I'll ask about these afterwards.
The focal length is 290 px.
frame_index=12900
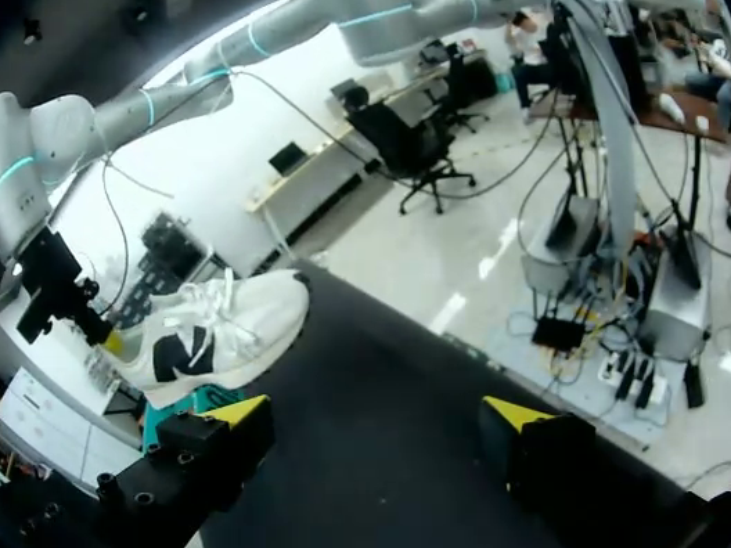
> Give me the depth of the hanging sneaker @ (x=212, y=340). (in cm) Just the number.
27.8
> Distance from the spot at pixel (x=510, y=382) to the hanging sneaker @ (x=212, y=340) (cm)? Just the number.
37.2
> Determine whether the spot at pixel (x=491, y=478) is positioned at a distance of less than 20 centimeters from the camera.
No
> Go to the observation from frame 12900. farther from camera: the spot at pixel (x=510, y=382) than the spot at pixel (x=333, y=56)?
No
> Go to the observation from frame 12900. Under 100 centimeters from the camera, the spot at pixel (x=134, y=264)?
No
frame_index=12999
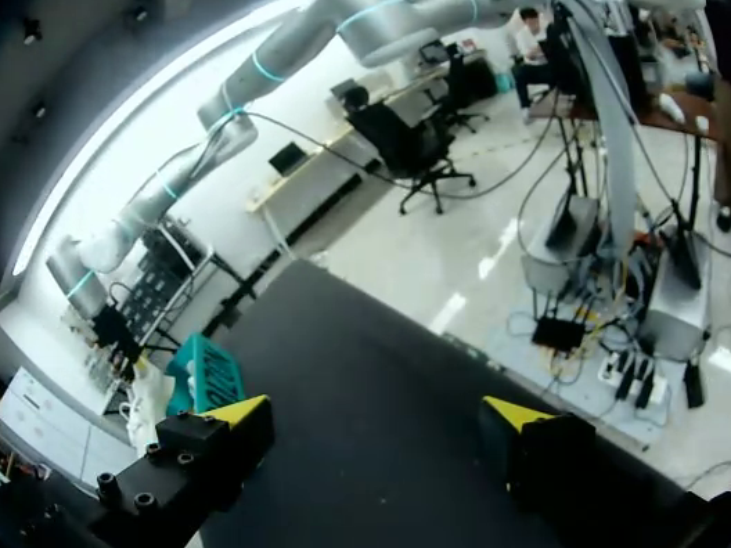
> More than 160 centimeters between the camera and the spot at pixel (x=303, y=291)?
No
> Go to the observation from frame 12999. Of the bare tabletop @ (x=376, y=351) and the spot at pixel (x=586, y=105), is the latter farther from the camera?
Yes
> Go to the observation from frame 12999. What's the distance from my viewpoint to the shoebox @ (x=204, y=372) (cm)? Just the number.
57.1
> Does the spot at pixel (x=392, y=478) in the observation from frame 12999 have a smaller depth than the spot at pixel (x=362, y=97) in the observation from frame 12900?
Yes
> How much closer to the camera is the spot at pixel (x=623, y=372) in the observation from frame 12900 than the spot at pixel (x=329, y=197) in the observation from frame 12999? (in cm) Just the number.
284.3
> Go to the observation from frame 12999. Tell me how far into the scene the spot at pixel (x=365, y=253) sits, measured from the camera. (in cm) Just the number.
233.0
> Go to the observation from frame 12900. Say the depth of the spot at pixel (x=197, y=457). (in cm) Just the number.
5.5
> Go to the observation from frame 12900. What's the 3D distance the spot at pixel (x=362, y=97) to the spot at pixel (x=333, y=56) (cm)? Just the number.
194.0
